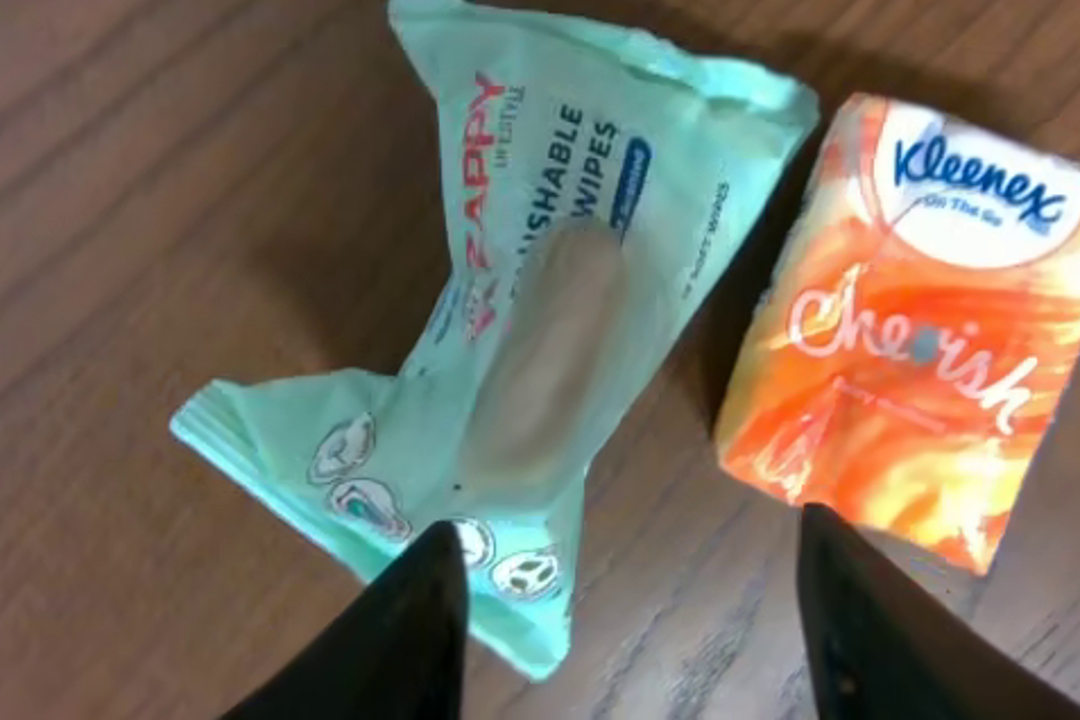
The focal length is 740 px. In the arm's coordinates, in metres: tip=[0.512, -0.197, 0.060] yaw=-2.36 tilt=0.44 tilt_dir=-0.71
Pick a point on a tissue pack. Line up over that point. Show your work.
Tissue pack: at (927, 324)
Spot straight below the gripper: (626, 470)
Error right in the image ≈ 0.055 m
Error up in the image ≈ 0.033 m
Image right, in the arm's axes = (cos(yaw), sin(yaw)) = (cos(-2.36), sin(-2.36)) = (-0.710, -0.704)
Image up, in the arm's axes = (-sin(yaw), cos(yaw)) = (0.704, -0.710)
Move = error right × image right + error up × image up = 0.055 × (-0.710, -0.704) + 0.033 × (0.704, -0.710) = (-0.016, -0.062) m
Target = tip + move = (0.512, -0.197) + (-0.016, -0.062) = (0.496, -0.259) m
Distance to move = √((-0.016)² + (-0.062)²) = 0.064 m
Lined up to begin with (within 0.02 m)? 0.064 ≥ 0.02, so no
